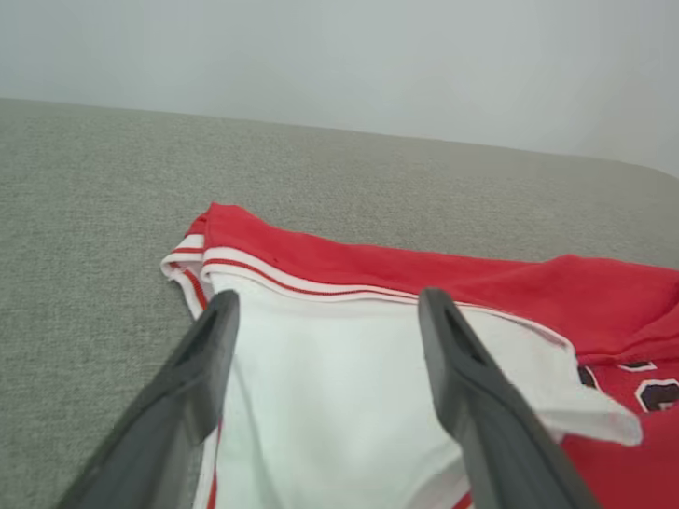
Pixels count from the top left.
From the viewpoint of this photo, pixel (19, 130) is 28 cm away.
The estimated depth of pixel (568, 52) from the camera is 66 cm.
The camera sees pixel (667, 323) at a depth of 26 cm.
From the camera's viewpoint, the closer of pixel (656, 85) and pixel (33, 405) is pixel (33, 405).
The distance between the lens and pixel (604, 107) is 74 cm.
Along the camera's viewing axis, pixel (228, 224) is 21 cm out.
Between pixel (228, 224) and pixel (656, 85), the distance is 82 cm.
